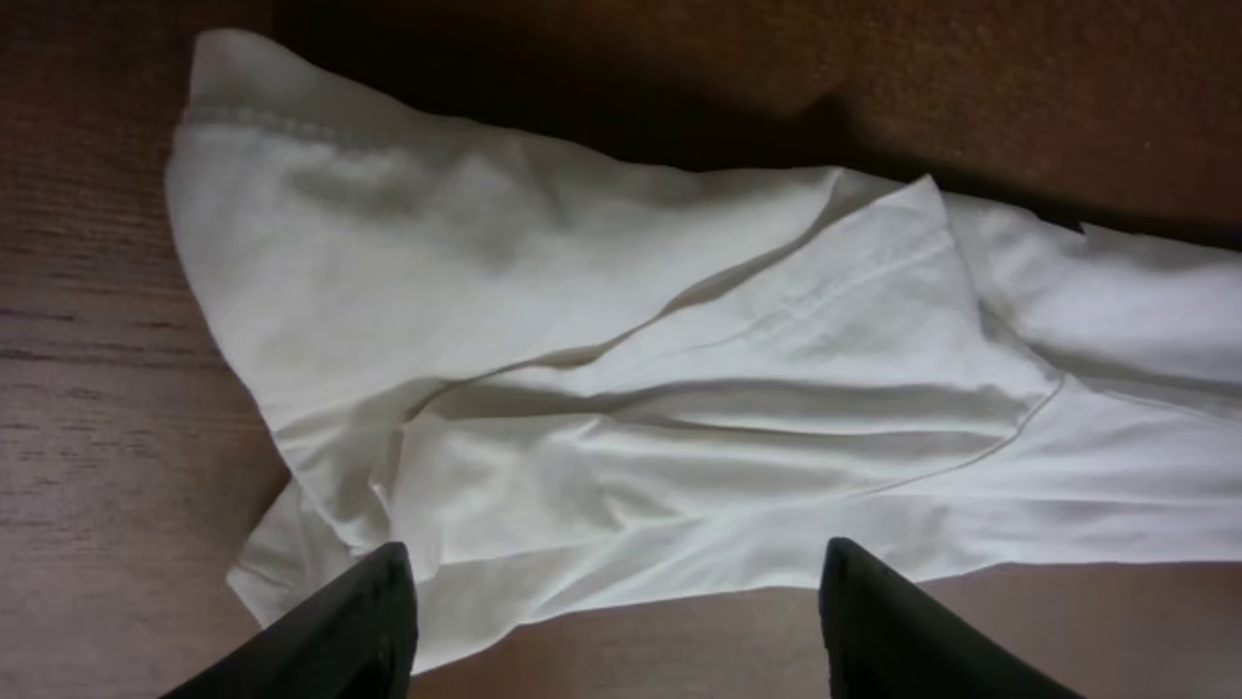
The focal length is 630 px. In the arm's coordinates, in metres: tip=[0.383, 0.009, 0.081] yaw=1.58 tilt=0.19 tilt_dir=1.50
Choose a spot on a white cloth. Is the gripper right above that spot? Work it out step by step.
White cloth: pixel (618, 375)
Where the gripper would land: (564, 350)
Error right in the image ≈ 0.014 m
Error up in the image ≈ -0.009 m
Image right, in the arm's axes = (cos(yaw), sin(yaw)) = (cos(1.58), sin(1.58)) = (-0.009, 1.000)
Image up, in the arm's axes = (-sin(yaw), cos(yaw)) = (-1.000, -0.009)
Move = error right * image right + error up * image up = 0.014 * (-0.009, 1.000) + (-0.009) * (-1.000, -0.009) = (0.009, 0.014) m
Goal = tip + move = (0.383, 0.009) + (0.009, 0.014) = (0.392, 0.023) m
Length of the move = sqrt(0.009^2 + 0.014^2) = 0.017 m
Lined up (within 0.02 m)? 0.017 < 0.02, so yes
